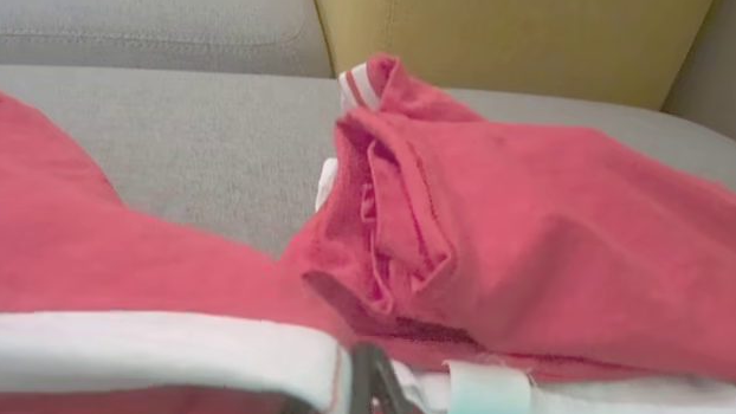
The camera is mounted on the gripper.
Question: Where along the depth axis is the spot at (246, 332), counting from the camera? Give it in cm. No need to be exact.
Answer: I'd say 9 centimetres.

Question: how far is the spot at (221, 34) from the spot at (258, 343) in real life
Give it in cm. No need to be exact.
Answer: Around 52 centimetres.

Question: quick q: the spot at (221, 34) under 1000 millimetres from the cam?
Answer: yep

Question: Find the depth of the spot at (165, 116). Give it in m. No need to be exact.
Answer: It's 0.31 metres away.

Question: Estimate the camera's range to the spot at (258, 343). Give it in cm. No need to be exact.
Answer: About 9 centimetres from the camera.

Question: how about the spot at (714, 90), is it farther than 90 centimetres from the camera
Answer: nope

